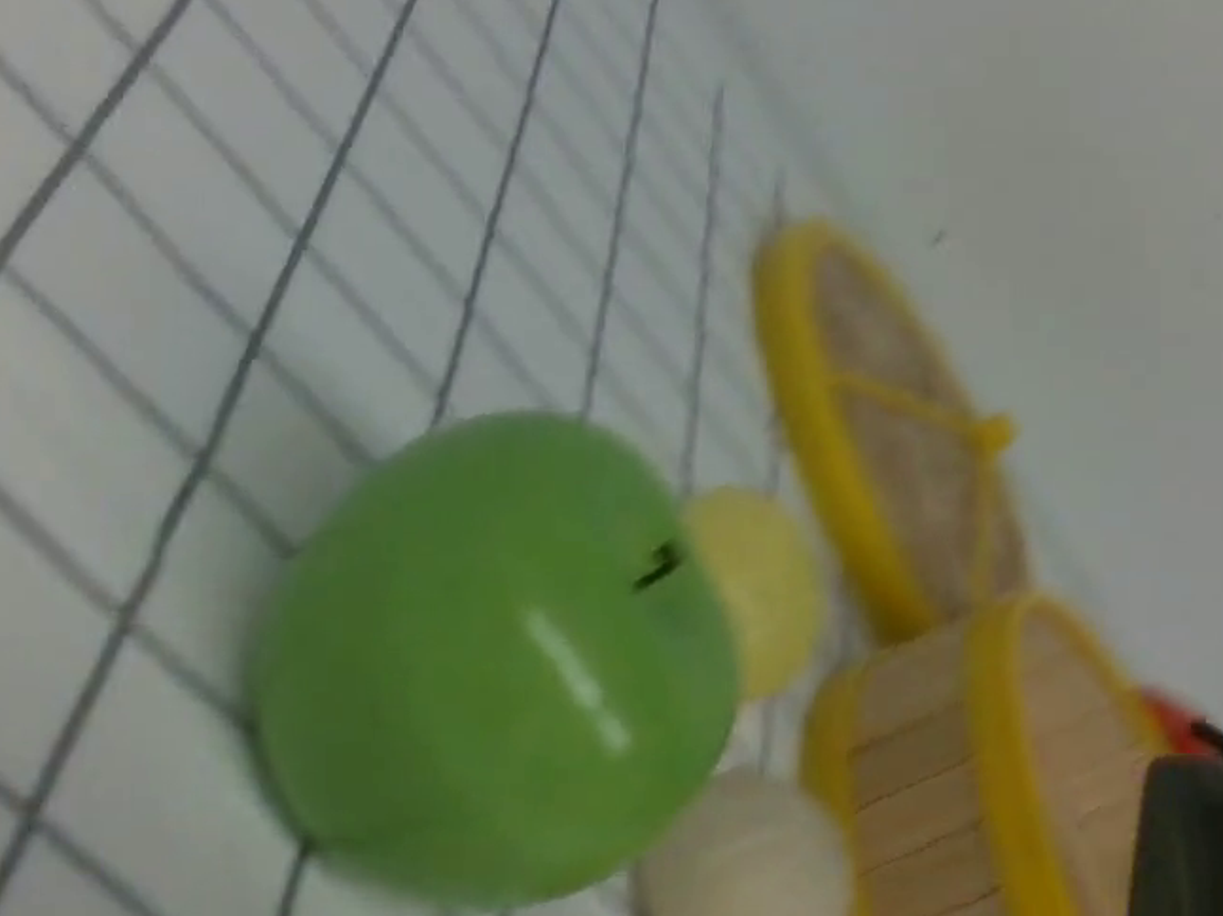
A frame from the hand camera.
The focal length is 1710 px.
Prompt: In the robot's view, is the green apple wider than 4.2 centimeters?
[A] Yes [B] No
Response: [A] Yes

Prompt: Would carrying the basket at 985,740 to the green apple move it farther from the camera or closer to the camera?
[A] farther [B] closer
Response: [B] closer

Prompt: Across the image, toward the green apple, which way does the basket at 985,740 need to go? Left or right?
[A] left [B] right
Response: [A] left

